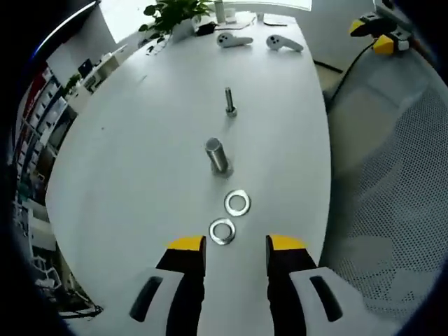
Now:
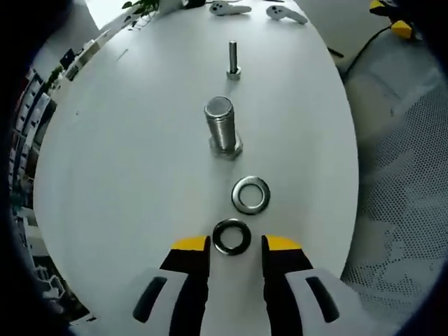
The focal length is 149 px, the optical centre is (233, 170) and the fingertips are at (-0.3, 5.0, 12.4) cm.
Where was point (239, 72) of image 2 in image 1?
[235, 110]
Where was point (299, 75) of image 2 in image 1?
[286, 109]
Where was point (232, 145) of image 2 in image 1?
[225, 168]
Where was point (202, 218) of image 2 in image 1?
[198, 220]
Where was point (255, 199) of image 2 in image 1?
[240, 206]
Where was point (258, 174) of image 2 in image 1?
[244, 188]
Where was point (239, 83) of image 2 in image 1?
[235, 119]
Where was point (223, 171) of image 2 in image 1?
[219, 185]
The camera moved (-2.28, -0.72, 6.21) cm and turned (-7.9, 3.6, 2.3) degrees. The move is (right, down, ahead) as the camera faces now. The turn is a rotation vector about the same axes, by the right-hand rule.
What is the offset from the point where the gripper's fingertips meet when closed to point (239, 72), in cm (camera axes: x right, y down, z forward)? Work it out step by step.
Same point in image 1: (235, 110)
Lens distortion: significant, but it mostly cancels in the depth
With the camera's turn undone = (235, 110) rotated by (7.9, -3.6, -2.3) degrees = (222, 85)
Shift in x = 222 - 239 = -17 px
Pixels from centre = 222 - 233 = -11 px
Depth = (focal length · move right - pixels from centre · move ahead) / shift = (149 · (-2.28) - (-11) · 6.21) / (-17) = (-339.72 - (-68.31)) / (-17) = -271.41 / (-17) = 16.0 cm
Right of the camera ≈ 0.8 cm
Down from the camera ≈ -12.5 cm
From the fingertips = (right, down, depth) - fingertips = (0.8, -12.5, 16.0) - (-0.3, 5.0, 12.4) = (1.1, -17.5, 3.6) cm
Would closing now pinch that exact spot? no
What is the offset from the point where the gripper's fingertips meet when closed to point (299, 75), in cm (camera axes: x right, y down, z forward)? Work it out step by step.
Same point in image 1: (286, 109)
Lens distortion: too large to triangulate
Depth by eye ≈ 18.2 cm
Right of the camera ≈ 10.4 cm
Down from the camera ≈ -14.9 cm
From the fingertips = (right, down, depth) - fingertips = (10.4, -14.9, 18.2) - (-0.3, 5.0, 12.4) = (10.7, -19.9, 5.8) cm
Would closing now pinch that exact spot? no
